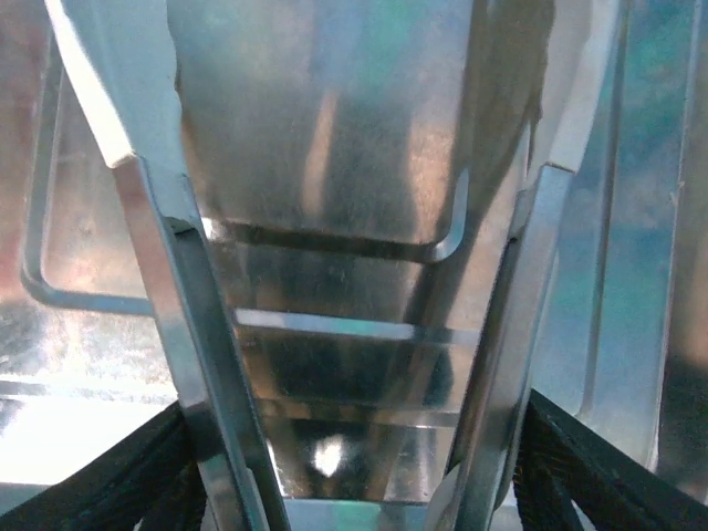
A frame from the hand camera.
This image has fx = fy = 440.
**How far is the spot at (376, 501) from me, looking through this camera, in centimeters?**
approx. 11.5 centimeters

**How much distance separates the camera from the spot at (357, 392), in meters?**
approx. 0.116 meters

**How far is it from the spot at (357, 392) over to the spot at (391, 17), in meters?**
approx. 0.102 meters

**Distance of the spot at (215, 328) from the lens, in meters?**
approx. 0.081 meters

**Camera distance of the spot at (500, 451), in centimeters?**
approx. 7.6 centimeters

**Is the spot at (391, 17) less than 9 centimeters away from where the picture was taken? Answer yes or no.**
no

